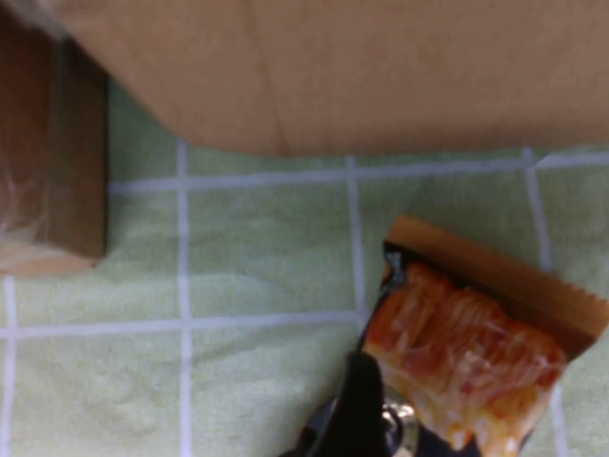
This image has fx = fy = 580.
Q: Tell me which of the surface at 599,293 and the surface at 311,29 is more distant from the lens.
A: Looking at the surface at 599,293 and the surface at 311,29, the one further back is the surface at 599,293.
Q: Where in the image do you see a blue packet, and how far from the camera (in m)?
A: I'd need a view that shows the blue packet, and this one doesn't.
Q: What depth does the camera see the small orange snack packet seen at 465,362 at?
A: The distance between the lens and the small orange snack packet seen at 465,362 is 0.140 m.
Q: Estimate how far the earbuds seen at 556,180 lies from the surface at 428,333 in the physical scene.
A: I can't tell, because I don't see any earbuds.
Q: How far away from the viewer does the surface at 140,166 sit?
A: The surface at 140,166 has a depth from the camera of 0.179 m.
